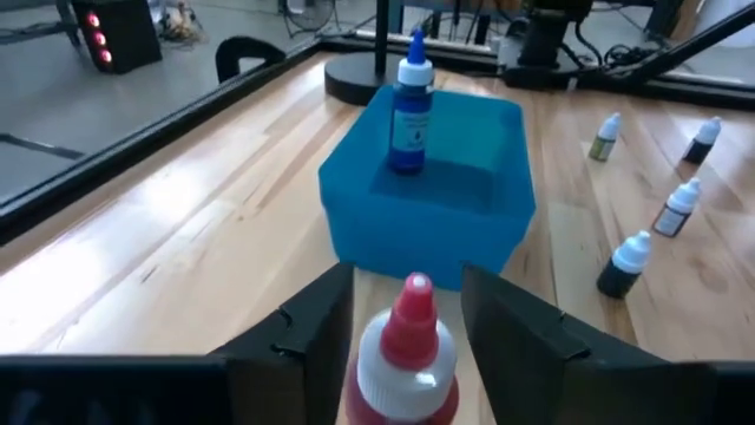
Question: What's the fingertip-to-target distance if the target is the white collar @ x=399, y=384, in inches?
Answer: 1.1 inches

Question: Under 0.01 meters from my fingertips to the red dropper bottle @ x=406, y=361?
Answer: no

